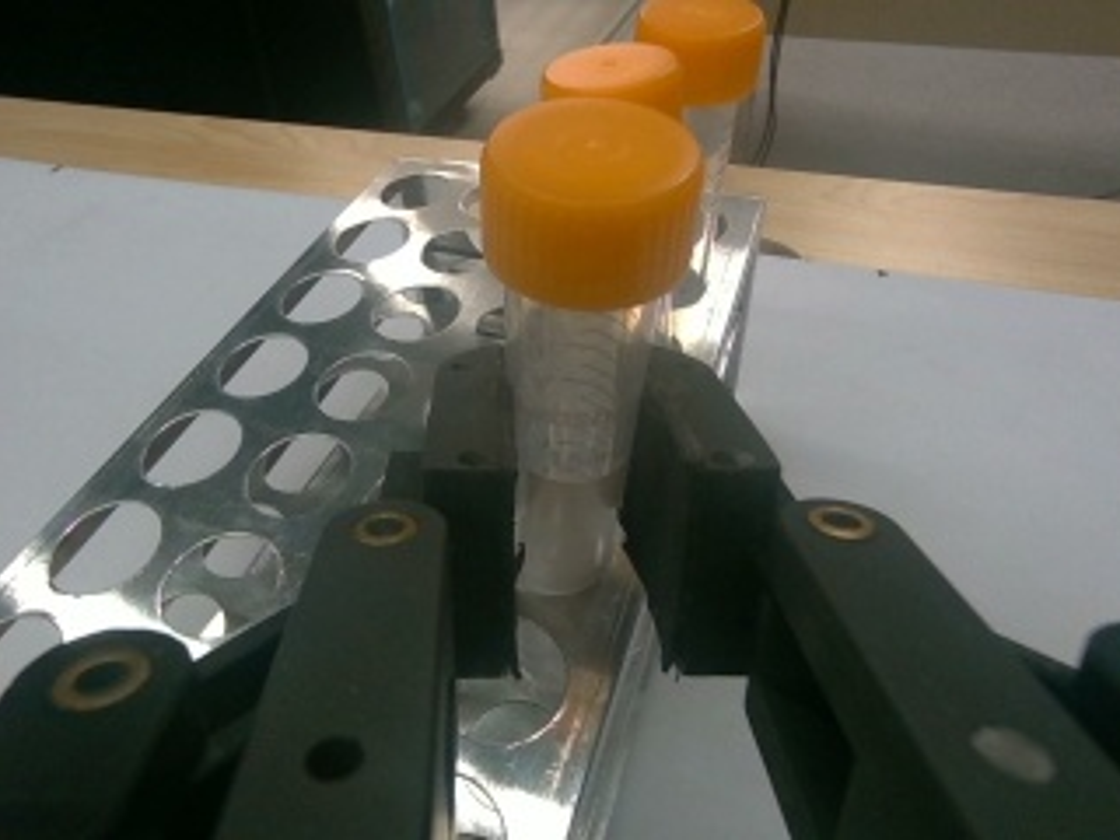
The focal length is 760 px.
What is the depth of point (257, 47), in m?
1.329
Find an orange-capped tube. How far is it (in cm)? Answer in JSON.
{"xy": [610, 71], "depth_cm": 10.8}
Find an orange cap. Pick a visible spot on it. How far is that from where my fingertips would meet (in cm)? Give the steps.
Where the fingertips would meet: pixel (574, 464), depth ≈ 11.2 cm
Orange cap: pixel (593, 173), depth ≈ 6.3 cm
Ahead = object depth - fingertip depth = 6.3 - 11.2 = -4.9 cm
Right of the fingertips ≈ -0.2 cm
Down from the fingertips ≈ -2.7 cm
Straight-line distance = sqrt(ahead^2 + right^2 + down^2) = sqrt((-4.9)^2 + (-0.2)^2 + (-2.7)^2) = 5.6 cm
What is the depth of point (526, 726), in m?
0.099
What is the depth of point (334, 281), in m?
0.181
